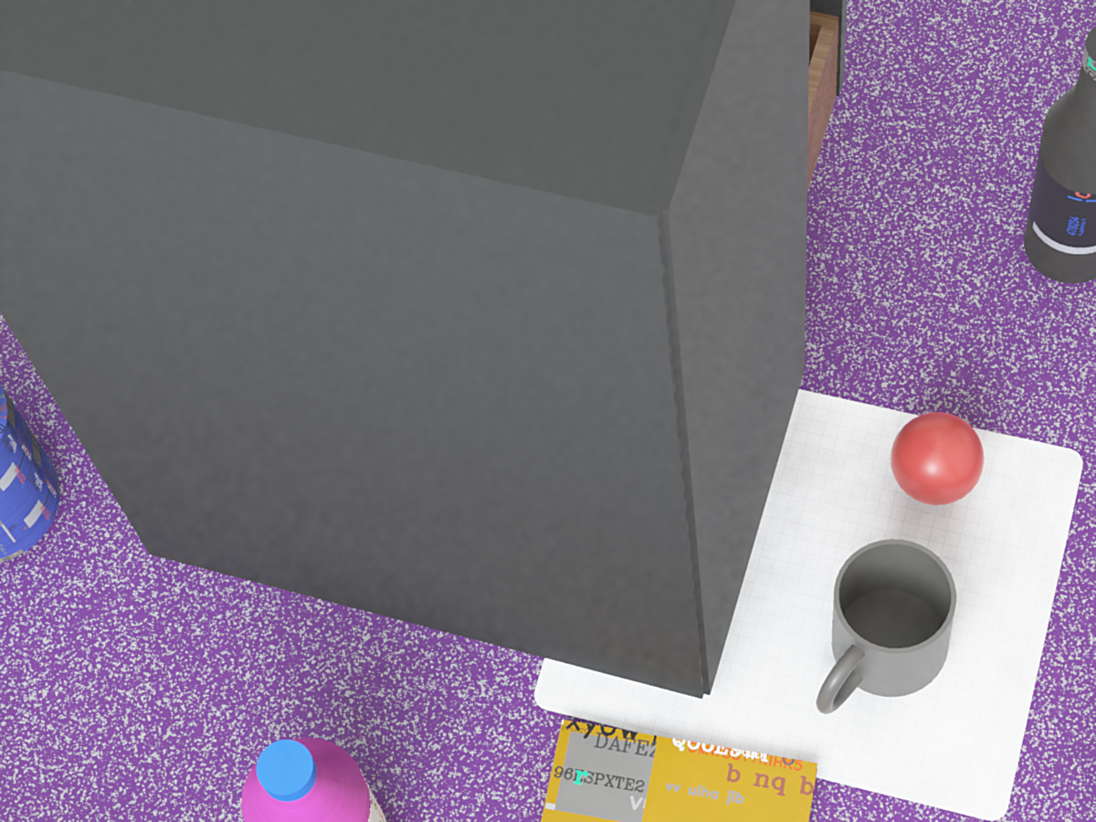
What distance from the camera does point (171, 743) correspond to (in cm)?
154.0

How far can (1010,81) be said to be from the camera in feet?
5.525

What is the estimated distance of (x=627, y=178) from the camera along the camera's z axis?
0.995m

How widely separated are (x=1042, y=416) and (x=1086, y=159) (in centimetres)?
17.8

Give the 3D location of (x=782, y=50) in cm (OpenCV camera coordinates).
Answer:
(10.9, -16.8, 118.4)

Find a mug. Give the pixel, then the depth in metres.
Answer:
(889, 615), 1.530 metres

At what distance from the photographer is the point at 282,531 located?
147.2cm

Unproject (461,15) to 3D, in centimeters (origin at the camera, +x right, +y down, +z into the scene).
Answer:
(-3.5, -16.1, 103.3)

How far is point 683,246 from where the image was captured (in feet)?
3.418

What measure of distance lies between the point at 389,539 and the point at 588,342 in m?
0.350

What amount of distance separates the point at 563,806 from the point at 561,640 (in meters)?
0.097

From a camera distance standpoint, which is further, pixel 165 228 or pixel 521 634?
pixel 521 634

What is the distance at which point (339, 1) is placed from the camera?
3.416 feet

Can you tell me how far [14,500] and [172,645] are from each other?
132mm

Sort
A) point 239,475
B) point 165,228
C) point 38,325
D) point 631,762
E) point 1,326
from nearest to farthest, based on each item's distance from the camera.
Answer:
point 165,228
point 38,325
point 239,475
point 631,762
point 1,326

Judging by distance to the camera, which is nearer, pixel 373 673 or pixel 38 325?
pixel 38 325

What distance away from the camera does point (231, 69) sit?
3.385 ft

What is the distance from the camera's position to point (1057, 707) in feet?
4.928
